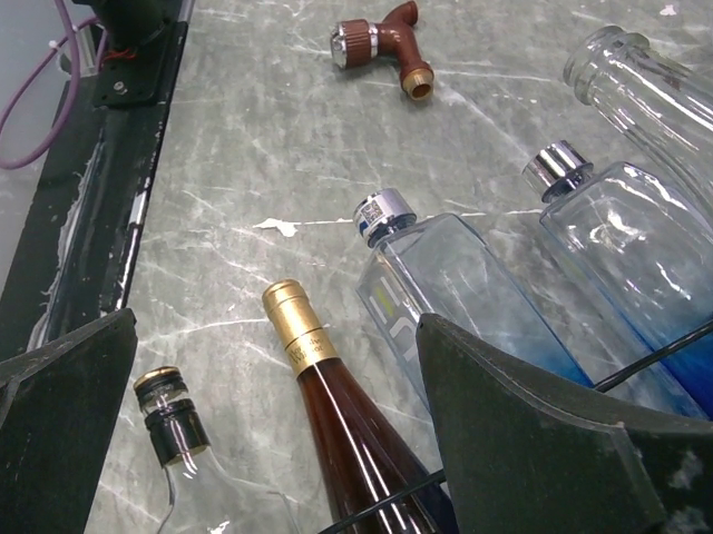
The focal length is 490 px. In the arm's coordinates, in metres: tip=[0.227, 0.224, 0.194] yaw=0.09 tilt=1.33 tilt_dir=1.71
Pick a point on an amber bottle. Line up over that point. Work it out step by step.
Amber bottle: pixel (370, 464)
Going straight down, the gripper lands at: (335, 403)
Gap right in the image ≈ 0.017 m
Gap up in the image ≈ -0.032 m
Image right, in the arm's axes = (cos(yaw), sin(yaw)) = (cos(0.09), sin(0.09)) = (0.996, 0.090)
Image up, in the arm's axes = (-sin(yaw), cos(yaw)) = (-0.090, 0.996)
Move = gap right × image right + gap up × image up = 0.017 × (0.996, 0.090) + (-0.032) × (-0.090, 0.996) = (0.020, -0.030) m
Target = tip + move = (0.227, 0.224) + (0.020, -0.030) = (0.247, 0.194) m
Distance to move = √(0.020² + (-0.030)²) = 0.036 m
Lined up already (within 0.02 m)? 0.036 ≥ 0.02, so no
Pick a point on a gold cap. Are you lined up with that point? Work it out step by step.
Gold cap: pixel (287, 306)
Going straight down, the gripper lands at: (335, 403)
Gap right in the image ≈ -0.028 m
Gap up in the image ≈ 0.062 m
Image right, in the arm's axes = (cos(yaw), sin(yaw)) = (cos(0.09), sin(0.09)) = (0.996, 0.090)
Image up, in the arm's axes = (-sin(yaw), cos(yaw)) = (-0.090, 0.996)
Move = gap right × image right + gap up × image up = -0.028 × (0.996, 0.090) + 0.062 × (-0.090, 0.996) = (-0.033, 0.059) m
Target = tip + move = (0.227, 0.224) + (-0.033, 0.059) = (0.194, 0.283) m
Distance to move = √((-0.033)² + 0.059²) = 0.068 m
Lined up (within 0.02 m)? 0.068 ≥ 0.02, so no
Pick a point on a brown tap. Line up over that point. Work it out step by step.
Brown tap: pixel (367, 39)
Going straight down, the gripper lands at: (335, 403)
Gap right in the image ≈ 0.038 m
Gap up in the image ≈ 0.305 m
Image right, in the arm's axes = (cos(yaw), sin(yaw)) = (cos(0.09), sin(0.09)) = (0.996, 0.090)
Image up, in the arm's axes = (-sin(yaw), cos(yaw)) = (-0.090, 0.996)
Move = gap right × image right + gap up × image up = 0.038 × (0.996, 0.090) + 0.305 × (-0.090, 0.996) = (0.010, 0.307) m
Target = tip + move = (0.227, 0.224) + (0.010, 0.307) = (0.237, 0.531) m
Distance to move = √(0.010² + 0.307²) = 0.307 m
Lined up already (within 0.02 m)? 0.307 ≥ 0.02, so no
